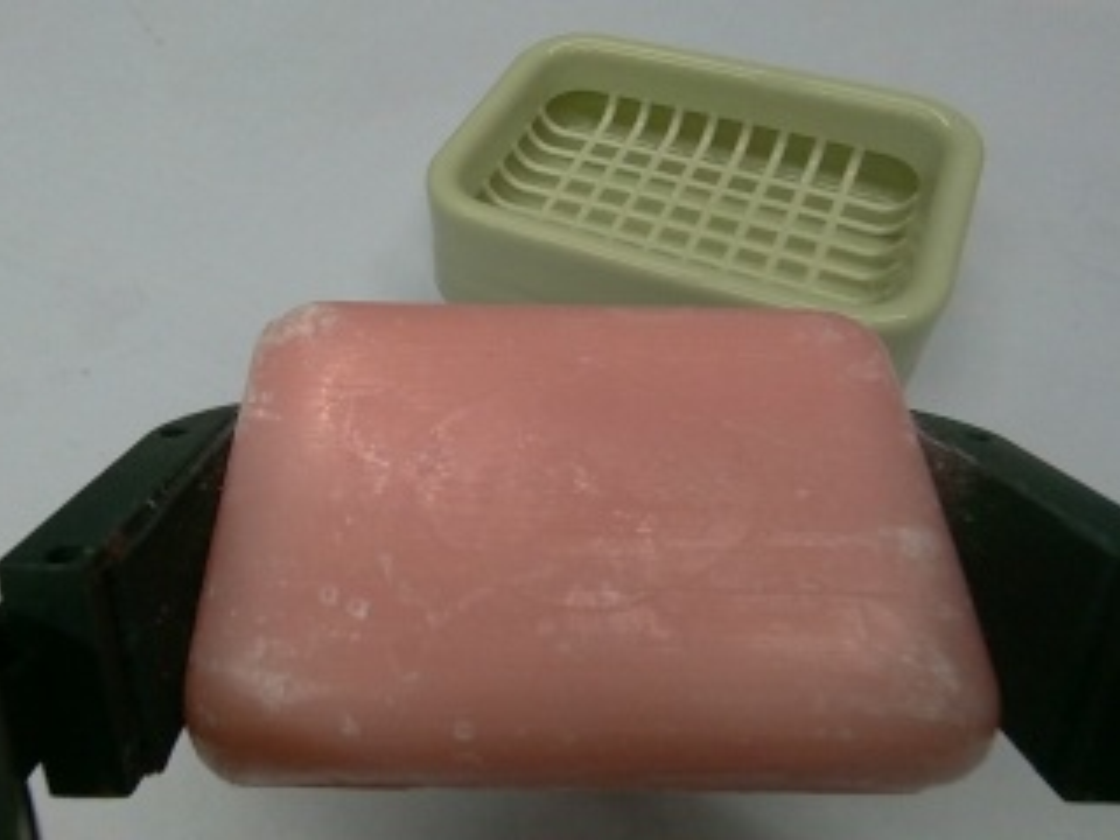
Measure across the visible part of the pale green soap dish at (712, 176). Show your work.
True size: about 12.1 cm
Edge pixels: (438, 152), (959, 241)
Size in pixels = sqrt((959 - 438)^2 + (241 - 152)^2) = 529 px
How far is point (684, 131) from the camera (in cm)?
21.8
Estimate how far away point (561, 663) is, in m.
0.067
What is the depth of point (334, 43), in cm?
28.6
